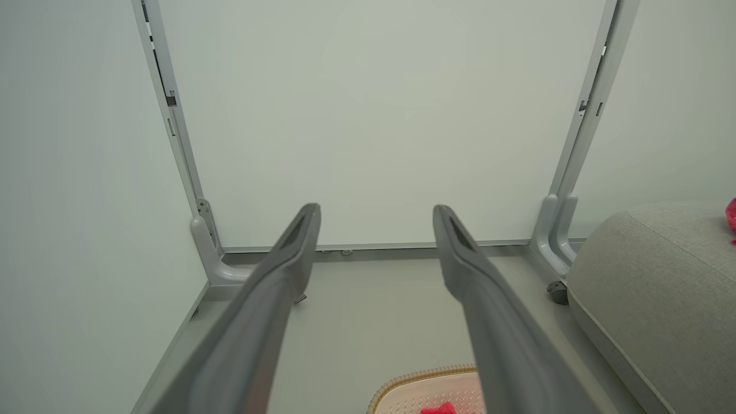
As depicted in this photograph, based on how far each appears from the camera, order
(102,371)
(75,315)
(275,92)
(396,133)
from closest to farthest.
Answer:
(75,315), (102,371), (275,92), (396,133)

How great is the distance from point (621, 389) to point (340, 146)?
2.610ft

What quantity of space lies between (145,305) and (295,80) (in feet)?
1.692

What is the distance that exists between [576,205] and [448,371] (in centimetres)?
67.2

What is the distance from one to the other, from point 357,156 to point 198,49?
0.408 m

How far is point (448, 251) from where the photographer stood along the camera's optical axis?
0.286 ft

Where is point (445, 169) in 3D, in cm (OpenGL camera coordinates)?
(20.4, 7.8, -74.4)

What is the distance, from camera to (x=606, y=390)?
0.542m

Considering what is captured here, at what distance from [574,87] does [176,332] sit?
3.440 ft

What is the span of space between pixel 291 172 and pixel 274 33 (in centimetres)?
30.9

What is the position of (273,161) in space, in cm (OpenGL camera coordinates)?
(-23.6, 9.1, -69.6)

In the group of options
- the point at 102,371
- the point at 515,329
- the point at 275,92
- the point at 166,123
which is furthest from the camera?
the point at 275,92

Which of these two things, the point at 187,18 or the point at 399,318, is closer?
the point at 187,18

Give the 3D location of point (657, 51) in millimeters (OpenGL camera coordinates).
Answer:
(705, 361, -644)

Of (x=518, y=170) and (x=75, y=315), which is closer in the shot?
(x=75, y=315)

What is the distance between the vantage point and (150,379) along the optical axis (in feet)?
1.538

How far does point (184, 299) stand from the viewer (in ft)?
1.891

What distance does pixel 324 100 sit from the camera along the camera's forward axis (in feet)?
2.101

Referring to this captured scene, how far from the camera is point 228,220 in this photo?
75.9 centimetres

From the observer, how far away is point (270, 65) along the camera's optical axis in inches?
23.52

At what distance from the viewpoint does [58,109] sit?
1.032 feet

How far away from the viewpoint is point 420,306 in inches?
28.71

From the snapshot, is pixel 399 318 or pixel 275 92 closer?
pixel 275 92
